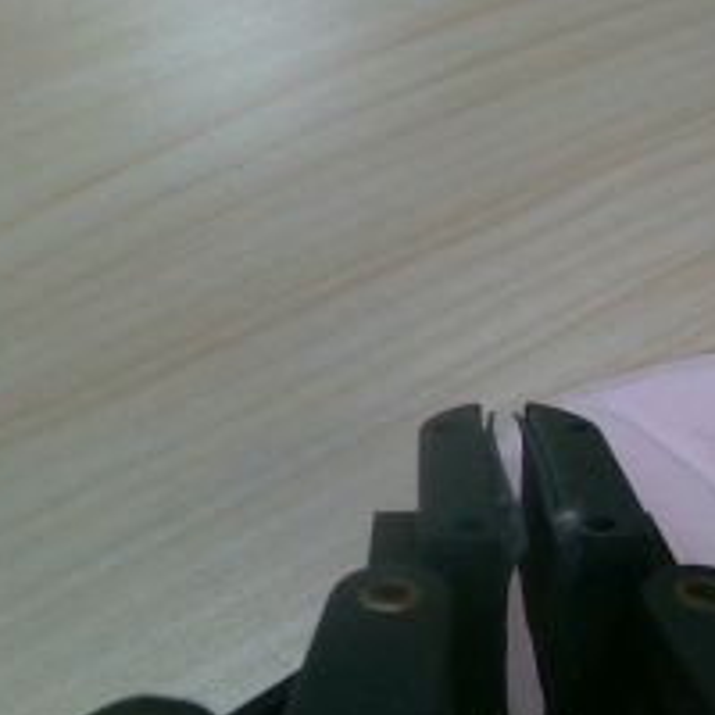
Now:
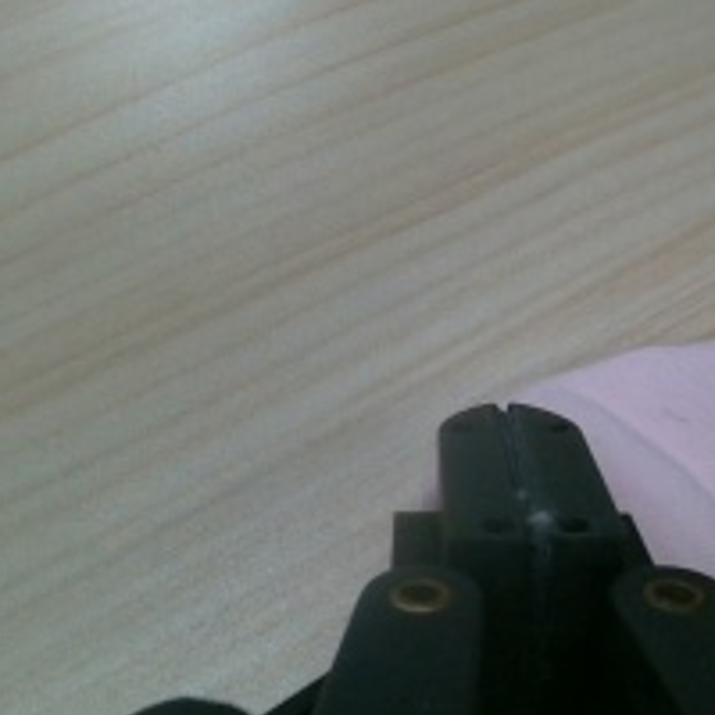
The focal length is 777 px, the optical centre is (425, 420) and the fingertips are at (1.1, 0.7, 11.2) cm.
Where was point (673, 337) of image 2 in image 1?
[703, 341]
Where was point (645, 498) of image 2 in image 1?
[662, 499]
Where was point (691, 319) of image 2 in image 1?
out of view
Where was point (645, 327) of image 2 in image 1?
[677, 331]
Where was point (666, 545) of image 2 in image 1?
[685, 545]
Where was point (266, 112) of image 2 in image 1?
[335, 135]
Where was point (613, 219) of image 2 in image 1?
[650, 233]
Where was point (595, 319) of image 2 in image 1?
[631, 323]
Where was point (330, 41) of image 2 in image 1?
[394, 69]
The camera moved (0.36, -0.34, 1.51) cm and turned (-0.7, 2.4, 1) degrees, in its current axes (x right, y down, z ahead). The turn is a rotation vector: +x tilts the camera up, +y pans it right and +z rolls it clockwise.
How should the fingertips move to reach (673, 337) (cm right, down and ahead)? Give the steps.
In image 1: (703, 341)
Lens distortion: small
Corrected for the turn = (703, 341) rotated by (0.7, -2.4, -1) degrees = (666, 328)
Shift in y = 328 - 337 = -9 px, too small to triangulate
Depth by eye: about 13.6 cm
Right of the camera = (x - centre x) * depth / focal length = (673 - 425) * 13.6 / 777 = 4.3 cm
Down from the camera = (y - centre y) * depth / focal length = (337 - 420) * 13.6 / 777 = -1.5 cm
Offset = (right, down, depth) - fingertips = (4.3, -1.5, 13.6) - (1.1, 0.7, 11.2) = (3.2, -2.2, 2.4) cm
If I closed now, would that point be between the fingertips? no
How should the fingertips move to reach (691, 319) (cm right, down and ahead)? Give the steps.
In image 1: out of view, so can't triangulate
Depth by eye: about 13.8 cm
Right of the camera = (x - centre x) * depth / focal length = (691 - 425) * 13.8 / 777 = 4.7 cm
Down from the camera = (y - centre y) * depth / focal length = (319 - 420) * 13.8 / 777 = -1.8 cm
Offset = (right, down, depth) - fingertips = (4.7, -1.8, 13.8) - (1.1, 0.7, 11.2) = (3.6, -2.5, 2.6) cm
If I closed now, would that point be between the fingertips? no
